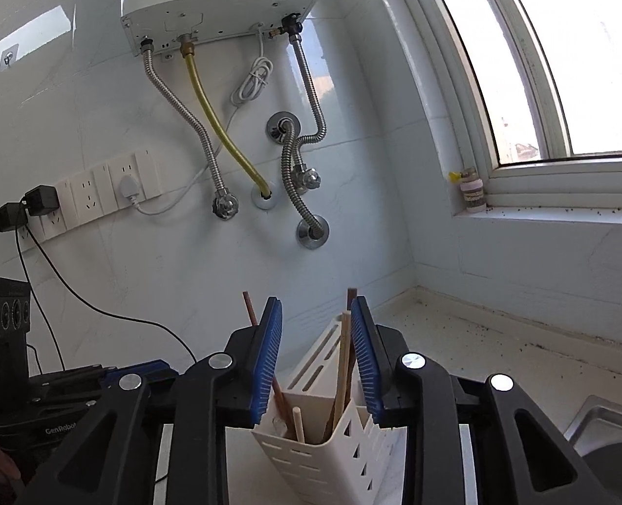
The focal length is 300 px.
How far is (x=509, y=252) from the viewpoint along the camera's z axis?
412 millimetres

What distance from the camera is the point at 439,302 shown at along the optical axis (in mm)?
617

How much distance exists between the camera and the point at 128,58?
15.85 inches

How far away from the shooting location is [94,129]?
40.5cm

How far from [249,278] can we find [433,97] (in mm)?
484

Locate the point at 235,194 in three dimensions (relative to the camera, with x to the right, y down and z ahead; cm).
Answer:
(-13.5, -10.2, 51.8)

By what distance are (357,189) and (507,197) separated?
0.984 ft

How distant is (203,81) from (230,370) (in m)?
0.547

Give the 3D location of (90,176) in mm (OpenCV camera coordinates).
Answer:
(-391, -126, 413)

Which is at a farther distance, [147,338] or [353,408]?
[147,338]

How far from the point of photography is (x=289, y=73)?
517 mm

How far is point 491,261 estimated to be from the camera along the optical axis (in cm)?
45.6

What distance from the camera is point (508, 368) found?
36.8 cm

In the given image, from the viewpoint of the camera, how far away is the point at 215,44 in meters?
0.454

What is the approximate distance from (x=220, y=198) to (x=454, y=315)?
51.3cm

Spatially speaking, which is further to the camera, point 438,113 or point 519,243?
point 438,113

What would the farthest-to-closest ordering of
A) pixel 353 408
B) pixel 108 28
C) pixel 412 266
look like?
1. pixel 412 266
2. pixel 108 28
3. pixel 353 408

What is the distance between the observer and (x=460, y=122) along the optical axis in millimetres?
477

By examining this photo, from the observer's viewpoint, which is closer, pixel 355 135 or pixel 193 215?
pixel 193 215

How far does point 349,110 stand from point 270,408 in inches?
21.98

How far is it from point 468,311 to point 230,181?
0.519 m

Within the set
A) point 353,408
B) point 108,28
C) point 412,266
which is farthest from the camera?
point 412,266

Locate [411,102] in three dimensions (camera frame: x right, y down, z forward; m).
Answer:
(0.189, -0.279, 0.492)
